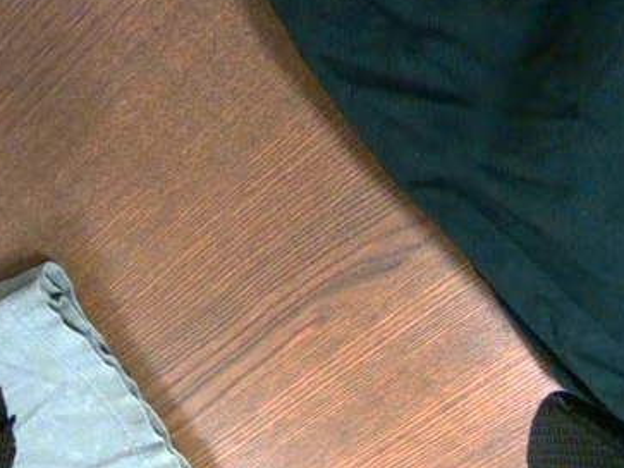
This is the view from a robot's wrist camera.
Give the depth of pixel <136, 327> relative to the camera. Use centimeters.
Approximately 29 centimeters.
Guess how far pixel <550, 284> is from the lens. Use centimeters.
27 centimeters, roughly.
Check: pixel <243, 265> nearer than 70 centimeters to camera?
Yes
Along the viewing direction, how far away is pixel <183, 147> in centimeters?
Roughly 26 centimeters.
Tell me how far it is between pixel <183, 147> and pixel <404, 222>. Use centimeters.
About 11 centimeters apart.
